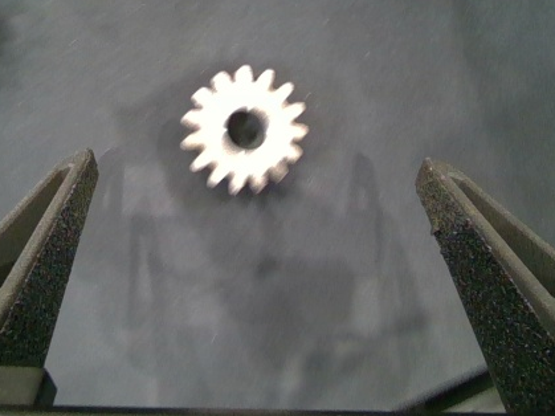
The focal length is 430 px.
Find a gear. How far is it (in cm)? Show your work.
Location: (266, 150)
Edges: (200, 89), (287, 169)
Span in pixels = sqrt((287 - 200)^2 + (169 - 89)^2) = 118 px
Physical span ≈ 4.1 cm
Depth = focal length * physical span / span in pixels = 430 * 4.1 / 118 = 14.9 cm
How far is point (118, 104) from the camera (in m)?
0.16
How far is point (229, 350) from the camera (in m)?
0.18
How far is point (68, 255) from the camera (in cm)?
10.3
